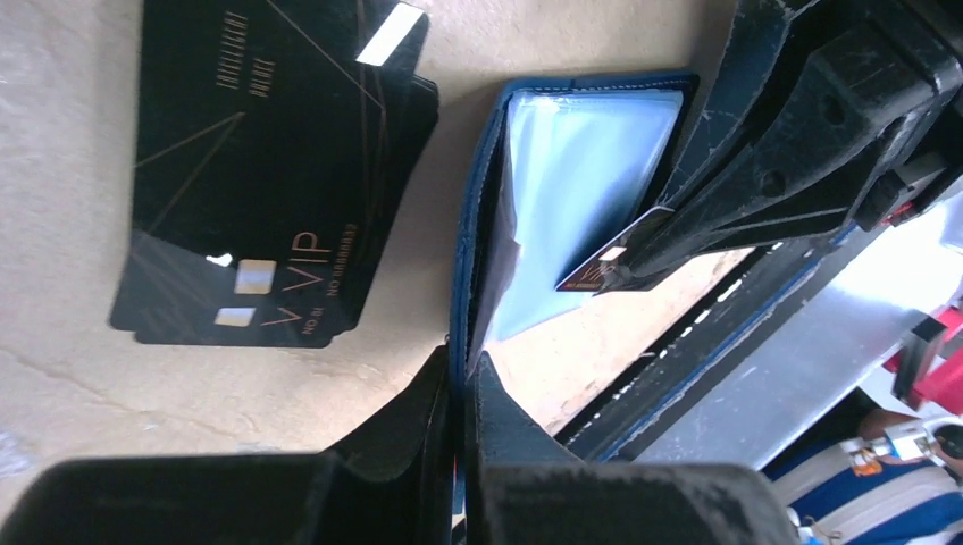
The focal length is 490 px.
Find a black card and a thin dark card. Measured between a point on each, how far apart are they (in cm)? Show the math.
Black card: at (285, 130), depth ≈ 11.0 cm
Thin dark card: at (586, 281), depth ≈ 20.8 cm
Difference in the image plane ≈ 9.5 cm
Depth difference = 20.8 - 11.0 = 9.8 cm
Straight-line distance = sqrt(difference in the image plane^2 + depth difference^2) = sqrt(9.5^2 + 9.8^2) = 13.6 cm
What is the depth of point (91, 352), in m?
0.131
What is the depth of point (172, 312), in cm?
12.4
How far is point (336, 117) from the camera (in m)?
0.115
